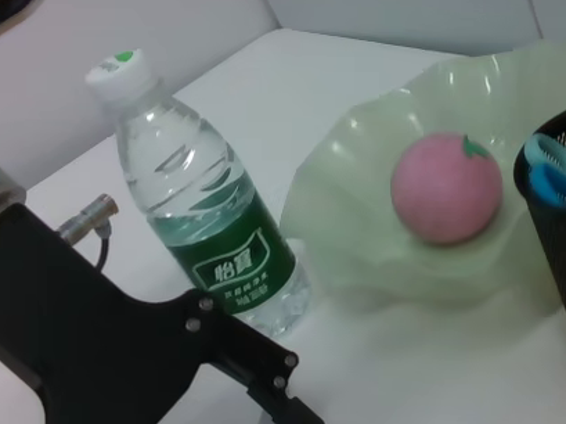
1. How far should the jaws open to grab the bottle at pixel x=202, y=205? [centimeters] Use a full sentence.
The real-world width of the bottle at pixel x=202, y=205 is close to 5.9 centimeters.
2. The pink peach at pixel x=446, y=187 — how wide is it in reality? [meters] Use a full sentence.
For the pink peach at pixel x=446, y=187, the width is 0.063 meters.
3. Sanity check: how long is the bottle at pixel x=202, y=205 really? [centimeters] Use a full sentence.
Measured end to end, the bottle at pixel x=202, y=205 is approximately 17.9 centimeters.
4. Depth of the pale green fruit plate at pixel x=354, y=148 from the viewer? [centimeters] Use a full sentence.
The pale green fruit plate at pixel x=354, y=148 appears at a camera distance of 54.1 centimeters.
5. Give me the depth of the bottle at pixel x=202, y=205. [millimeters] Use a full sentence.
In camera coordinates, the bottle at pixel x=202, y=205 has a depth of 436 millimeters.
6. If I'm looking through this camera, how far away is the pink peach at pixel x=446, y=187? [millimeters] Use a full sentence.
From where the picture was taken, the pink peach at pixel x=446, y=187 is about 461 millimeters away.
